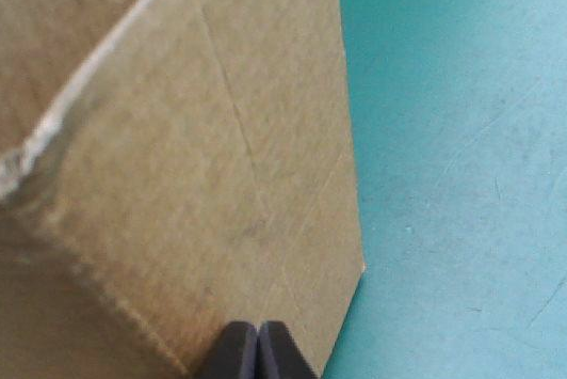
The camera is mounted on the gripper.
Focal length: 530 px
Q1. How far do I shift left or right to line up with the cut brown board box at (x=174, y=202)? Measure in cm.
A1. I'd say 1.5 cm to the left.

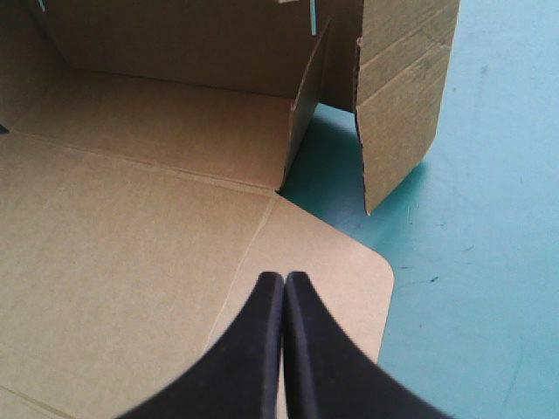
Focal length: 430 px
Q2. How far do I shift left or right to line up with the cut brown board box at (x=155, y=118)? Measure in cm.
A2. I'd say 11.3 cm to the left.

